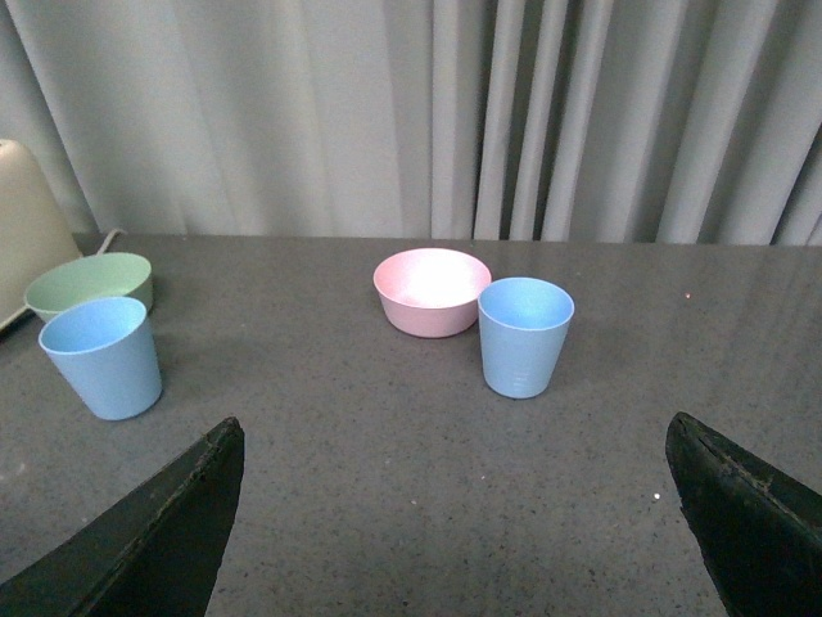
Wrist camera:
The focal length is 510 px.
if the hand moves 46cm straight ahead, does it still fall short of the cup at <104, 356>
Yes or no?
No.
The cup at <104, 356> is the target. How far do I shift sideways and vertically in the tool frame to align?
Shift 24.1cm to the left and 15.0cm down.
